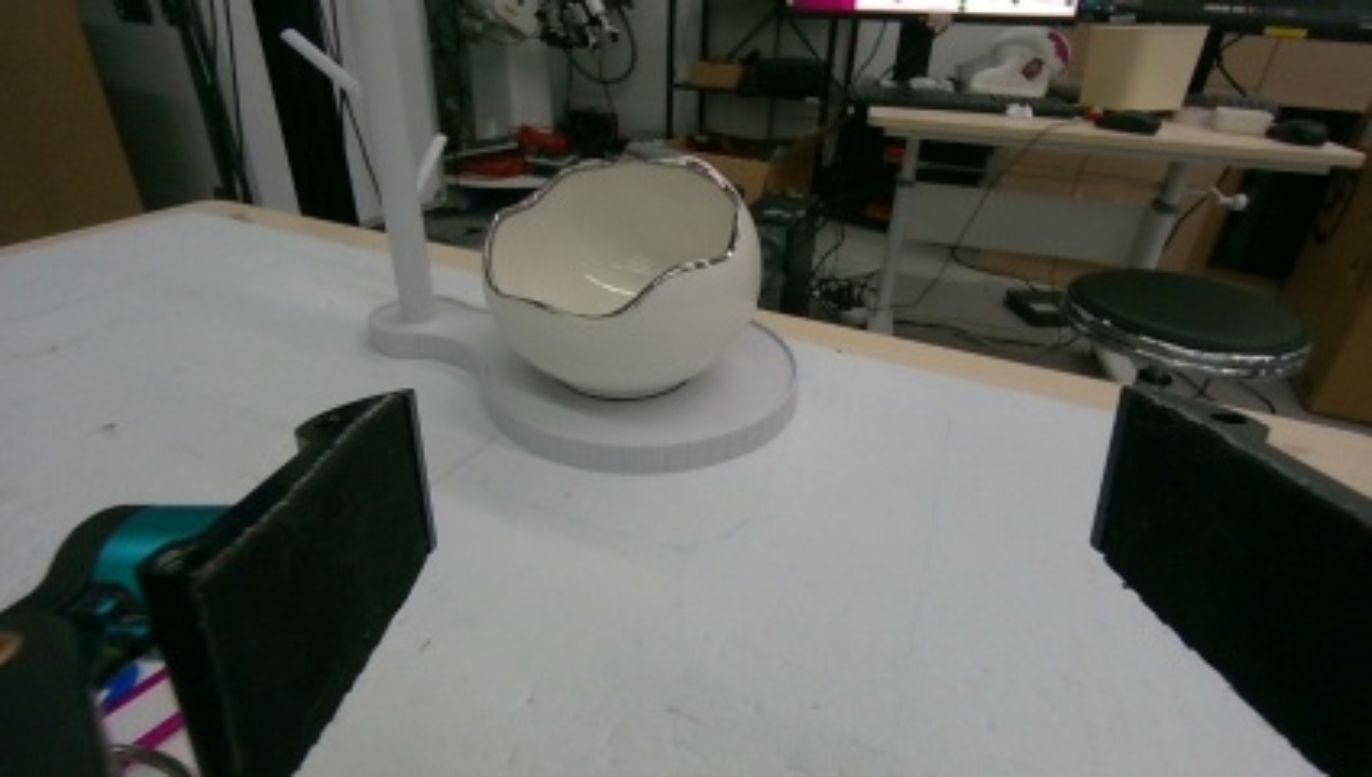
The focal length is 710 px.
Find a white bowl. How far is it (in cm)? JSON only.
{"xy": [622, 257], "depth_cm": 38.8}
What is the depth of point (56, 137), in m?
1.537
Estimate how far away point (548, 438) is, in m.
0.320
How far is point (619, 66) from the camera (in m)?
3.127
